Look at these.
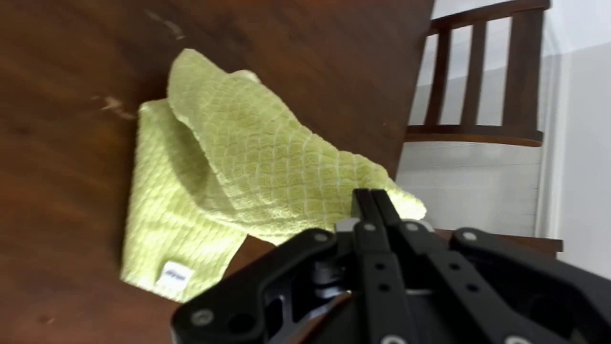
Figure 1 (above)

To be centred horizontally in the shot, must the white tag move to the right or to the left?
Right

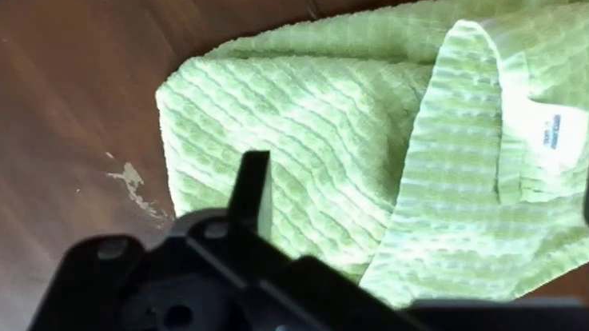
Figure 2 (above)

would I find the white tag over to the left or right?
Right

